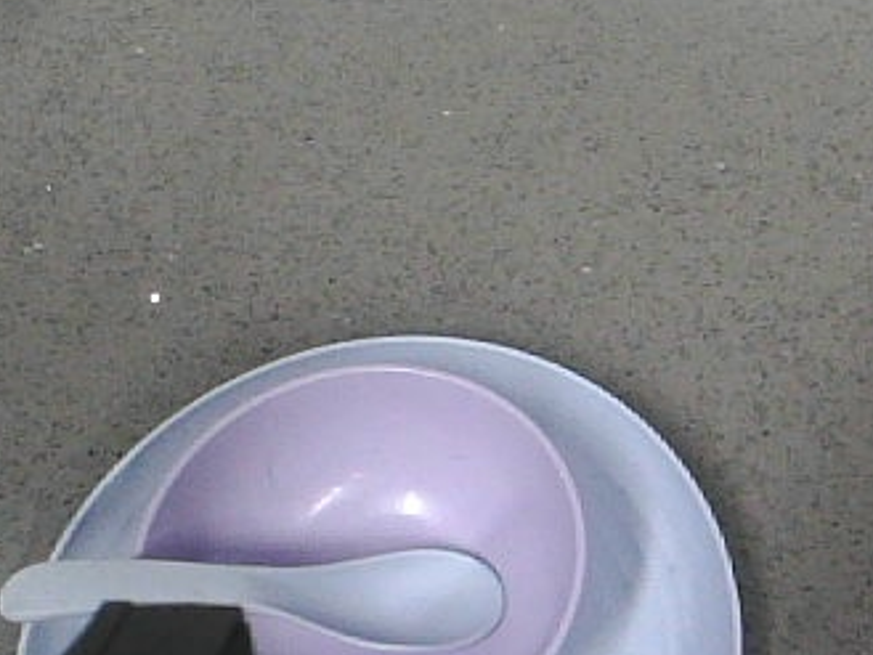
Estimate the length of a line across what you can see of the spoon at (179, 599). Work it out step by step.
Actual size ≈ 14.6 cm
Endpoints: (1, 599), (502, 599)
Size in pixels = 502 - 1 = 501 px
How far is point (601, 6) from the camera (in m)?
0.620
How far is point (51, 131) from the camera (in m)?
0.566
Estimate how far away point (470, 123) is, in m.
0.573
